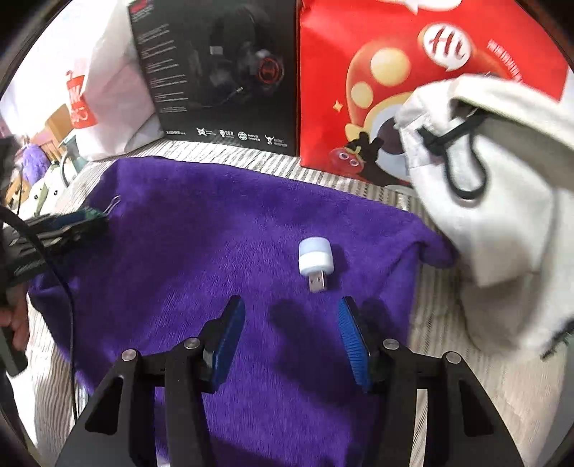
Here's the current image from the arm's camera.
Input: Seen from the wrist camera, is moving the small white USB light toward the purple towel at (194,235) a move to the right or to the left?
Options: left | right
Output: left
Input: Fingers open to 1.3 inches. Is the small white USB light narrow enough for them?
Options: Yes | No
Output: Yes
